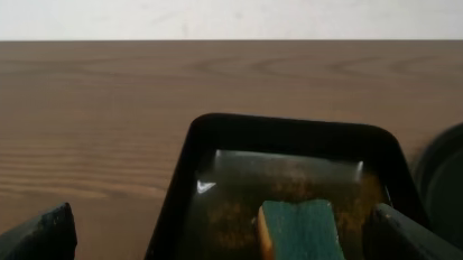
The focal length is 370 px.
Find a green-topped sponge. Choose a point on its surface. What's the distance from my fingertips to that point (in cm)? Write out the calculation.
Where the fingertips would meet: at (217, 223), depth ≈ 9.5 cm
Green-topped sponge: at (303, 258), depth ≈ 23.2 cm
Ahead = object depth - fingertip depth = 23.2 - 9.5 = 13.7 cm
Right of the fingertips ≈ 5.3 cm
Down from the fingertips ≈ 7.1 cm
Total distance = sqrt(ahead^2 + right^2 + down^2) = sqrt(13.7^2 + 5.3^2 + 7.1^2) = 16.3 cm
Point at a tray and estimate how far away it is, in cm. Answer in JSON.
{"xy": [256, 159], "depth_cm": 35.5}
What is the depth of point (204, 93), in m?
0.464
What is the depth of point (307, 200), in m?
0.312
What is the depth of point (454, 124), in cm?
40.7
